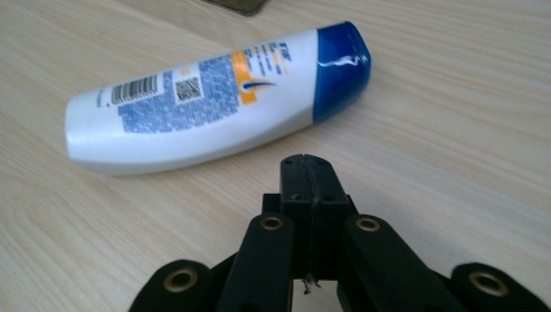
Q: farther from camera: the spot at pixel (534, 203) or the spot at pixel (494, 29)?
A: My answer is the spot at pixel (494, 29).
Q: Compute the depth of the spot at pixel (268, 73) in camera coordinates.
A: Its depth is about 5.7 inches.
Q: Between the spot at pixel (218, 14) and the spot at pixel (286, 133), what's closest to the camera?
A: The spot at pixel (286, 133) is closest.
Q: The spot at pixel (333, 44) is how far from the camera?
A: Roughly 5.7 inches.
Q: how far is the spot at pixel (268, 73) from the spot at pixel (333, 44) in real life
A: Best guess: 1.4 inches.
